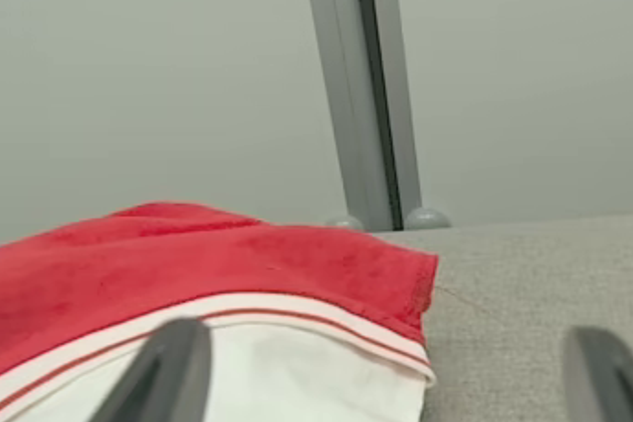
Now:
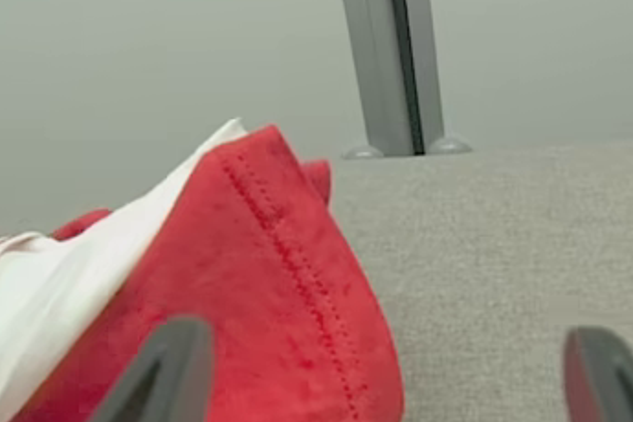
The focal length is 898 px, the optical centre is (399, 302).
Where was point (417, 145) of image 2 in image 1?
[396, 220]
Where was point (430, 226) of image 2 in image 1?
hidden
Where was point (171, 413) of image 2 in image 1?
on the gripper
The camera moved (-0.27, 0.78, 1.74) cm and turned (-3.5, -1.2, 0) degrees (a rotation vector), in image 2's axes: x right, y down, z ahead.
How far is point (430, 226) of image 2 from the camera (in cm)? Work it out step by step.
In image 1: hidden, so can't triangulate
Depth by eye: about 35.2 cm
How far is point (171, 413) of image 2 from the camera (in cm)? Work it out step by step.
In image 1: it moves with the camera, so can't triangulate
Depth by eye: about 9.1 cm
